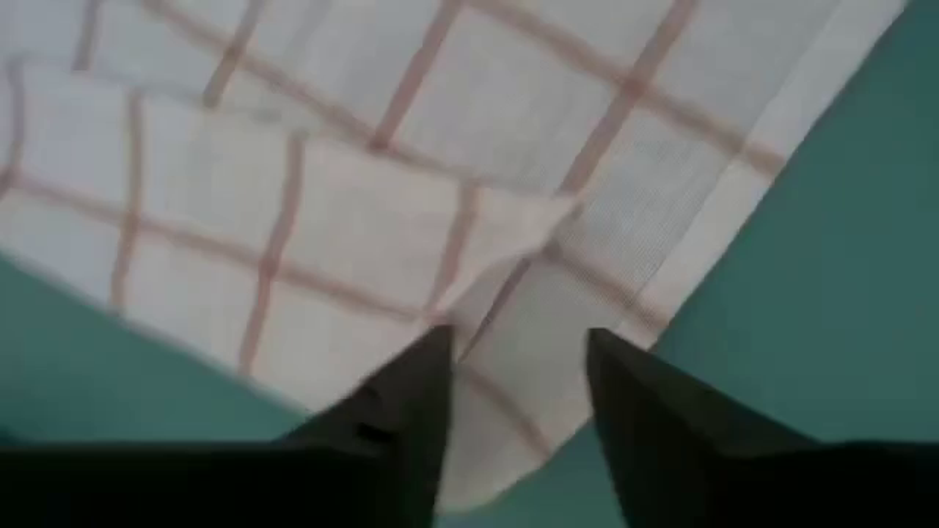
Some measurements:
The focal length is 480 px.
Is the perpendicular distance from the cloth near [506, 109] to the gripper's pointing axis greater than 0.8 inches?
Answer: Yep.
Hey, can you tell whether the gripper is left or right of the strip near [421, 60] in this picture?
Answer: right
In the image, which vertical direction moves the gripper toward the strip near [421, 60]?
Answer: up
